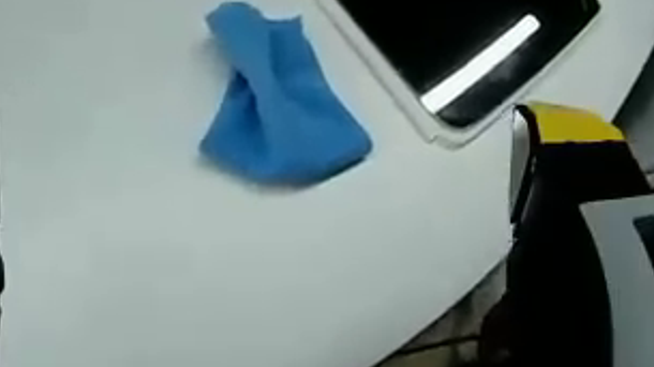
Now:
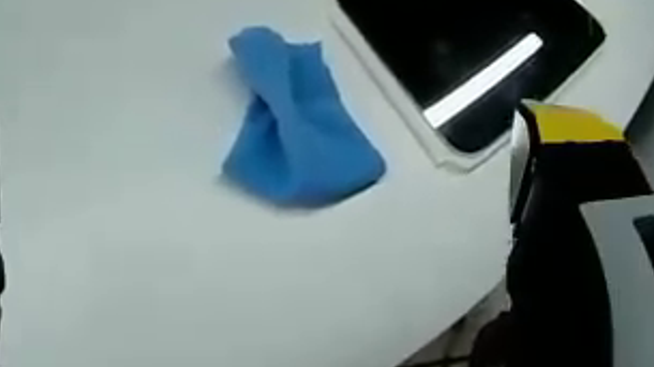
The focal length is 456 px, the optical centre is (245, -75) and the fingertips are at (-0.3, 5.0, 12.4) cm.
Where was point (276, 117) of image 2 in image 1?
[254, 92]
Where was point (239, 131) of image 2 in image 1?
[218, 109]
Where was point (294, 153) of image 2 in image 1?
[275, 129]
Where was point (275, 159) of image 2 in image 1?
[254, 135]
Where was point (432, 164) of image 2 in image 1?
[421, 139]
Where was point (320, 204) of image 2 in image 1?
[305, 183]
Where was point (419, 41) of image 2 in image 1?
[405, 16]
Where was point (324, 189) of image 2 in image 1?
[309, 167]
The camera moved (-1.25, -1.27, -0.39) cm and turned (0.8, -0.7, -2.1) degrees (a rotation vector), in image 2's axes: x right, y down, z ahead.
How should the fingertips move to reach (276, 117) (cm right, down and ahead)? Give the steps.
In image 1: (254, 92)
Lens distortion: small
Corrected for the turn = (254, 92) rotated by (-0.8, 0.7, 2.1) degrees = (253, 100)
Parallax in x = 253 - 276 = -23 px
Pixels from centre = 253 - 245 = 8 px
Depth = (focal length * move right - pixels from centre * move ahead) / parallax = (456 * (-1.25) - 8 * (-0.39)) / (-23) = (-570 - (-3.12)) / (-23) = -566.88 / (-23) = 24.6 cm
Right of the camera: about 1.8 cm
Down from the camera: about 11.1 cm
From the fingertips = (right, down, depth) - fingertips = (1.8, 11.1, 24.6) - (-0.3, 5.0, 12.4) = (2.1, 6.1, 12.2) cm
Between the fingers? no
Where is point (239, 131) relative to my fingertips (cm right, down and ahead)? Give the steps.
In image 1: (218, 109)
Lens distortion: too large to triangulate
Depth: about 26.7 cm
Right of the camera: about -0.4 cm
Down from the camera: about 13.0 cm
From the fingertips = (right, down, depth) - fingertips = (-0.4, 13.0, 26.7) - (-0.3, 5.0, 12.4) = (-0.1, 8.0, 14.3) cm
Between the fingers? no
